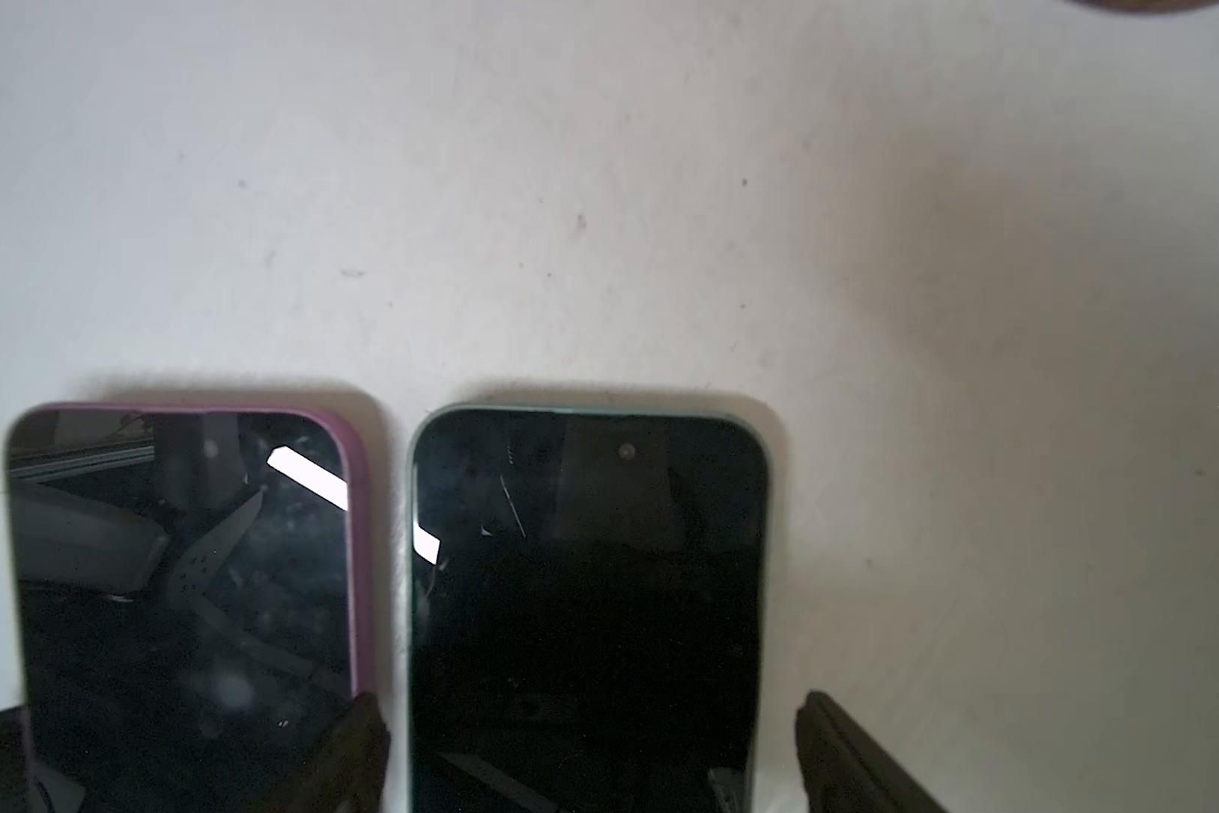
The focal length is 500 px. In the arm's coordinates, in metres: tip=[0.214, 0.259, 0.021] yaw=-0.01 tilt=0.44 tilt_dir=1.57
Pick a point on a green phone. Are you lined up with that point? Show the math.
Green phone: at (588, 620)
Where the gripper would land: (587, 699)
Error right in the picture ≈ 0.000 m
Error up in the picture ≈ 0.016 m
Picture right, in the arm's axes = (cos(yaw), sin(yaw)) = (cos(-0.01), sin(-0.01)) = (1.000, -0.010)
Picture up, in the arm's axes = (-sin(yaw), cos(yaw)) = (0.010, 1.000)
Move = error right × picture right + error up × picture up = 0.000 × (1.000, -0.010) + 0.016 × (0.010, 1.000) = (0.000, 0.016) m
New position = tip + move = (0.214, 0.259) + (0.000, 0.016) = (0.214, 0.275) m
Distance to move = √(0.000² + 0.016²) = 0.016 m
Lined up (within 0.02 m)? 0.016 < 0.02, so yes
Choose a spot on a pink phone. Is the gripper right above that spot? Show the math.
Pink phone: at (184, 620)
Where the gripper would land: (587, 699)
Error right in the picture ≈ -0.084 m
Error up in the picture ≈ 0.015 m
Picture right, in the arm's axes = (cos(yaw), sin(yaw)) = (cos(-0.01), sin(-0.01)) = (1.000, -0.010)
Picture up, in the arm's axes = (-sin(yaw), cos(yaw)) = (0.010, 1.000)
Move = error right × picture right + error up × picture up = -0.084 × (1.000, -0.010) + 0.015 × (0.010, 1.000) = (-0.084, 0.016) m
New position = tip + move = (0.214, 0.259) + (-0.084, 0.016) = (0.130, 0.275) m
Distance to move = √((-0.084)² + 0.016²) = 0.086 m
Lined up (within 0.02 m)? 0.086 ≥ 0.02, so no
